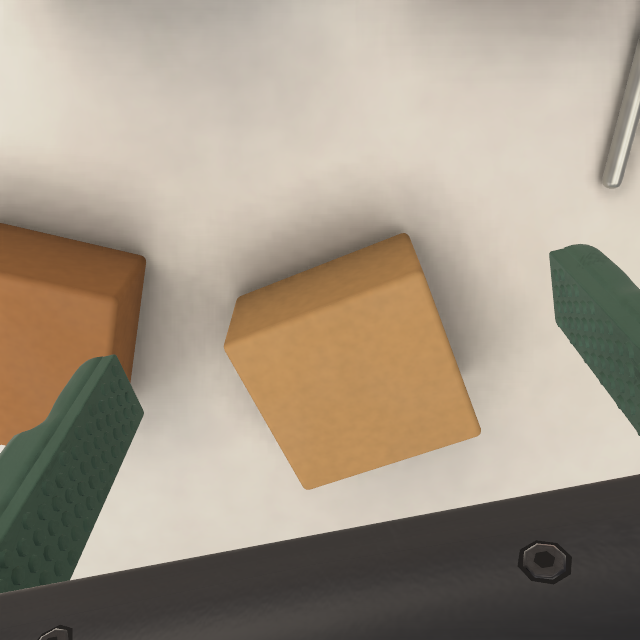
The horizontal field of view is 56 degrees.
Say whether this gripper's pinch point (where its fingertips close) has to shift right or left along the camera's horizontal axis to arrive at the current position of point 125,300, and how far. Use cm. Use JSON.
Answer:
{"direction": "left", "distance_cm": 8.7}

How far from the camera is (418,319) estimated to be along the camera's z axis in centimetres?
24.6

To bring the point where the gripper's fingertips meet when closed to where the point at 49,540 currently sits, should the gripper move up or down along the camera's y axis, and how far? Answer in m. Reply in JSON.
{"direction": "down", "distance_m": 0.037}

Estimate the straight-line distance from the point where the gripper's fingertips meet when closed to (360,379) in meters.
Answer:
0.110

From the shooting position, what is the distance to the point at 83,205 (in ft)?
0.900

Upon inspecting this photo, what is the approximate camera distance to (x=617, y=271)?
0.407 ft

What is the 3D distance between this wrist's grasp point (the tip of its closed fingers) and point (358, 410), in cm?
12.1

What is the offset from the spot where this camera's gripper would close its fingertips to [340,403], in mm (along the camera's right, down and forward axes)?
(6, 33, 113)

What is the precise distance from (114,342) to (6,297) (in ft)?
0.149

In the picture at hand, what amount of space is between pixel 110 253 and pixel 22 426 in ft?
0.289

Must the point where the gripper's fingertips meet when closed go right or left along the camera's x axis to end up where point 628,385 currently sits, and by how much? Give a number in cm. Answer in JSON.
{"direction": "right", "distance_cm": 5.3}

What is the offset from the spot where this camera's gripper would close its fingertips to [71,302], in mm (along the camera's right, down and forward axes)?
(-104, -12, 89)

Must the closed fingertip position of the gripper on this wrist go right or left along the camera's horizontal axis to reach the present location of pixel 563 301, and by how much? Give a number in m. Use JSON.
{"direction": "right", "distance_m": 0.053}

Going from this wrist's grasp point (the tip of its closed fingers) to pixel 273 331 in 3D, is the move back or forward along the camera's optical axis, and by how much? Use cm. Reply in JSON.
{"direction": "forward", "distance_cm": 9.6}

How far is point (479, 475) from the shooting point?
350mm

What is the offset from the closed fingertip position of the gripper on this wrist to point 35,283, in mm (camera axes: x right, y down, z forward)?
(-117, -19, 86)

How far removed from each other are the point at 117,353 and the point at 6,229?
0.253 feet

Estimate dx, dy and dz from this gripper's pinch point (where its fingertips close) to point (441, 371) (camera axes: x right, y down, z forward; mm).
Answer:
(49, 18, 105)

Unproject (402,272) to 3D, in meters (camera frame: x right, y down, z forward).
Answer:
(0.034, -0.019, 0.242)

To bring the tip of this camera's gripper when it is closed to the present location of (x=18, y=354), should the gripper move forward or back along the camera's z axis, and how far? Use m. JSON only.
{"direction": "forward", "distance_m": 0.100}
